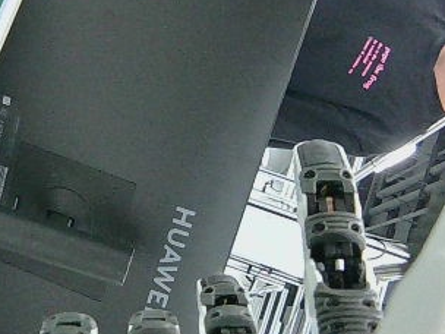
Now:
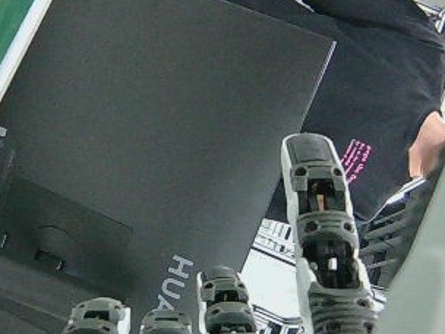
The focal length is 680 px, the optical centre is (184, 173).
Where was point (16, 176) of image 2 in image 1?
[23, 142]
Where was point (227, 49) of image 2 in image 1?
[215, 6]
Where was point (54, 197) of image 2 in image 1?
[60, 160]
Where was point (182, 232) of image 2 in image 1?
[183, 185]
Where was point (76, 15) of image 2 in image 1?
out of view
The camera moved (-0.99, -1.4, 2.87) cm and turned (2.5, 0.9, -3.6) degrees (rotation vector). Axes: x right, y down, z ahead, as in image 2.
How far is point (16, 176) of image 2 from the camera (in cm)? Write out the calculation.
In image 1: (23, 142)
Lens distortion: small
Corrected for the turn = (23, 142) rotated by (-2.5, -0.9, 3.6) degrees = (13, 161)
Parallax in y = 161 - 176 = -15 px
Pixels from centre = 161 - 173 = -12 px
Depth = (focal length * move down - pixels from centre * move ahead) / parallax = (680 * (-1.4) - (-12) * 2.87) / (-15) = (-952 - (-34.44)) / (-15) = -917.56 / (-15) = 61.2 cm
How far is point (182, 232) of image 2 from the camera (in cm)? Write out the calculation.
In image 1: (183, 185)
Lens distortion: small
Corrected for the turn = (183, 185) rotated by (-2.5, -0.9, 3.6) degrees = (171, 214)
Parallax in y = 214 - 232 = -18 px
Pixels from centre = 214 - 173 = 41 px
Depth = (focal length * move down - pixels from centre * move ahead) / parallax = (680 * (-1.4) - 41 * 2.87) / (-18) = (-952 - 117.67) / (-18) = -1069.67 / (-18) = 59.4 cm
